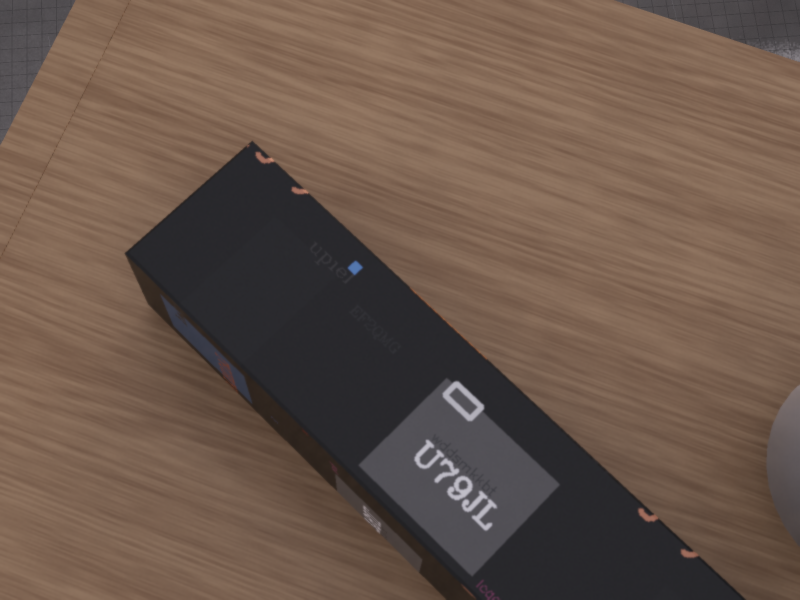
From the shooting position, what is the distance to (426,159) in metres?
0.403

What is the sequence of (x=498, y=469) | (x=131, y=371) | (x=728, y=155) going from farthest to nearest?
(x=728, y=155)
(x=131, y=371)
(x=498, y=469)

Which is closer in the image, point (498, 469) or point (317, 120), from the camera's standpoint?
point (498, 469)

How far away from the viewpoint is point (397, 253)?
393mm

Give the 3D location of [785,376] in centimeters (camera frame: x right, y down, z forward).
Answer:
(10.7, 2.1, 38.4)

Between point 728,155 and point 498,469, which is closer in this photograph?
point 498,469

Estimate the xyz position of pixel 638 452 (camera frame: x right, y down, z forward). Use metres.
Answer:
(0.065, 0.041, 0.376)

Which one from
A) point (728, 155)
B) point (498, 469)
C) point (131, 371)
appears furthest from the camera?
point (728, 155)

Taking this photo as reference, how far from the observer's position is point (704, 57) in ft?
1.365

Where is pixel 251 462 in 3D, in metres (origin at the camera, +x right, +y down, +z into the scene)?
(-0.040, 0.044, 0.373)

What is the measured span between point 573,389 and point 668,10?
0.660m

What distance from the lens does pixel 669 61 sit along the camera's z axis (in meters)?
0.415

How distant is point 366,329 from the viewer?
1.122 ft

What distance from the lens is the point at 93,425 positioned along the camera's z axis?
37.5 centimetres

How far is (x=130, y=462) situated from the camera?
0.372 metres

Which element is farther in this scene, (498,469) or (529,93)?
(529,93)

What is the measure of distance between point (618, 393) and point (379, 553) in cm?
7.9

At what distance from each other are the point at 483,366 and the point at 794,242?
0.372ft

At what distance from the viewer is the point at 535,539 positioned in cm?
32.6

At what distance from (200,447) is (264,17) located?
0.435ft

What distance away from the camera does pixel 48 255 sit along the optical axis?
0.391 meters

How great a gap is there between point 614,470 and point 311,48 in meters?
0.153

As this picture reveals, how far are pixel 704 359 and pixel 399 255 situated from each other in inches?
3.53
